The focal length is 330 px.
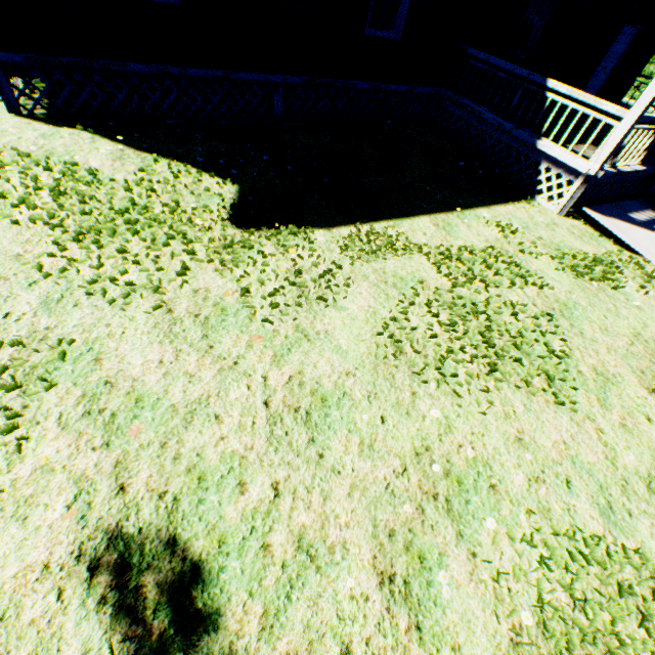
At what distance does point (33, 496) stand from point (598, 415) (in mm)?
5215

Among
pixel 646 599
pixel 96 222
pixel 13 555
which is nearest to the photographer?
pixel 13 555

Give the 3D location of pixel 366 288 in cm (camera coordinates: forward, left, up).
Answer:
(445, -53, 53)

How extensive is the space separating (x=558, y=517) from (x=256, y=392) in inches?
113

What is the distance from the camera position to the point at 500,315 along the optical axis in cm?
438

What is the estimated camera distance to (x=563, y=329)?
4.45 meters

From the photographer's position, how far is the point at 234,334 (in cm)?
346

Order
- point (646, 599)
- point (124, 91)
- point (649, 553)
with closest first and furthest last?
point (646, 599)
point (649, 553)
point (124, 91)

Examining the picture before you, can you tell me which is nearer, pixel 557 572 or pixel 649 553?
pixel 557 572

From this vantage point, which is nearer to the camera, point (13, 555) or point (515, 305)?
point (13, 555)

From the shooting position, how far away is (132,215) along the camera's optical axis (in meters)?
4.39

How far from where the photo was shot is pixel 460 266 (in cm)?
498

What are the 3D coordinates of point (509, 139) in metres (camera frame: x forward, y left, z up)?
(8.16, -4.53, 4.68)

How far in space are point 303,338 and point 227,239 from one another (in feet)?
6.52

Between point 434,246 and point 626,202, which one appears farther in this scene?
point 626,202

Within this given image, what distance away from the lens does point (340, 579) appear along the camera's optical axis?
91.6 inches

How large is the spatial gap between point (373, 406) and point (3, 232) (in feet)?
15.3

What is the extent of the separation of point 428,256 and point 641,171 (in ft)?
21.2

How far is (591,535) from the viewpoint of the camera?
9.18 ft

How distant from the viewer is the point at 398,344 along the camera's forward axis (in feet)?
12.0

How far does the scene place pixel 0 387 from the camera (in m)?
2.61

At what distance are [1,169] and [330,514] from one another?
20.2ft

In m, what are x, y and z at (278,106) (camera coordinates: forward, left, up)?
(7.75, 1.15, 5.22)
